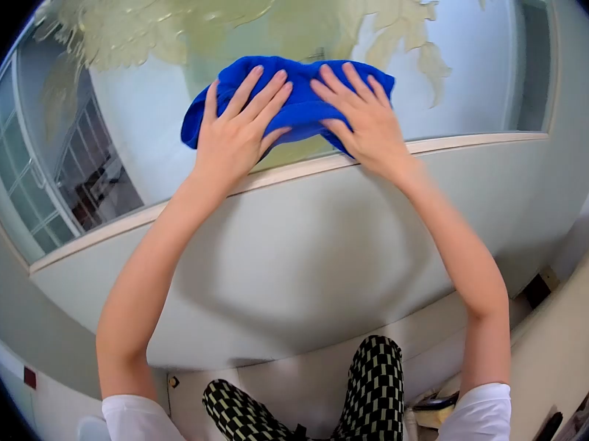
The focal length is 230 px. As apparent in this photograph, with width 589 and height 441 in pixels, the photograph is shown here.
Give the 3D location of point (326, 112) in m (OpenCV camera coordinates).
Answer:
(0.035, -0.126, 0.242)

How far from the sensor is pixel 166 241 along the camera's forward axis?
0.688 ft

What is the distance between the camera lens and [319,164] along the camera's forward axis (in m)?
0.317

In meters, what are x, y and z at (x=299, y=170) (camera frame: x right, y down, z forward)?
(0.006, -0.071, 0.317)

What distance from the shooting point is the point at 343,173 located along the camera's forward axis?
12.85 inches

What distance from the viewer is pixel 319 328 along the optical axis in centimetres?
70.7

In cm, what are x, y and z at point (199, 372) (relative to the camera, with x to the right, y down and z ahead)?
(-43.1, 66.3, 76.9)

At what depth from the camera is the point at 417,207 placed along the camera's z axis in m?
0.249

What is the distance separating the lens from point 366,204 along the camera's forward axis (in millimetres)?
365

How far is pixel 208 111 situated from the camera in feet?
0.752

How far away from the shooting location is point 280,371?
2.555ft

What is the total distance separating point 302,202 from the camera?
340mm
